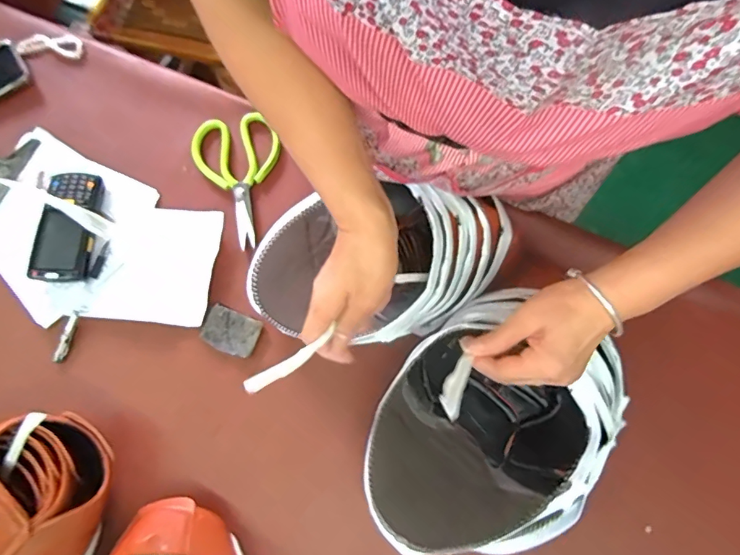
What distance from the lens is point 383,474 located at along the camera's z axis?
47.4 centimetres

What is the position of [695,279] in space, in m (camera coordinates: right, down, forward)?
(0.251, 0.002, 0.375)

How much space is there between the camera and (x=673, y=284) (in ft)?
1.24

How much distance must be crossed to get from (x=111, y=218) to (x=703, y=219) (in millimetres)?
635

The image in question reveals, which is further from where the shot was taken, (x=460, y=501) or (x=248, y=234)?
(x=248, y=234)

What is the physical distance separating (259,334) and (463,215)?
278 millimetres

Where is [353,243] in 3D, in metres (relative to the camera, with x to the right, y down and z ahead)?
(-0.014, -0.028, 0.396)

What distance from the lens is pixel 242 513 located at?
50.5 centimetres

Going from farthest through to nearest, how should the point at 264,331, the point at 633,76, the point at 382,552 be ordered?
1. the point at 264,331
2. the point at 382,552
3. the point at 633,76

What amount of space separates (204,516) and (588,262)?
496mm

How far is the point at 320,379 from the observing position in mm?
540

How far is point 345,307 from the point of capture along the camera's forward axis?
41.6 cm

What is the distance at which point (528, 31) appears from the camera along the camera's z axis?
0.595ft

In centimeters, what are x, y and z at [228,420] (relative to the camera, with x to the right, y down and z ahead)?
(-16.5, 16.6, 54.7)

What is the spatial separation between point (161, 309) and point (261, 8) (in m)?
0.38

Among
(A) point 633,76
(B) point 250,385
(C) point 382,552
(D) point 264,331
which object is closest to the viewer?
(A) point 633,76

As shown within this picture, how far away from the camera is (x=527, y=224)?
1.962 ft

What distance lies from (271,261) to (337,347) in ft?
0.56

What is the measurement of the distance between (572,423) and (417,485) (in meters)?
0.18

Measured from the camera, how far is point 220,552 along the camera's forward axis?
463mm

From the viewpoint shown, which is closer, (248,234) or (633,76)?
(633,76)

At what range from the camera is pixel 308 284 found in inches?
21.00

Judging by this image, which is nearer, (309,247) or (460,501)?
(460,501)
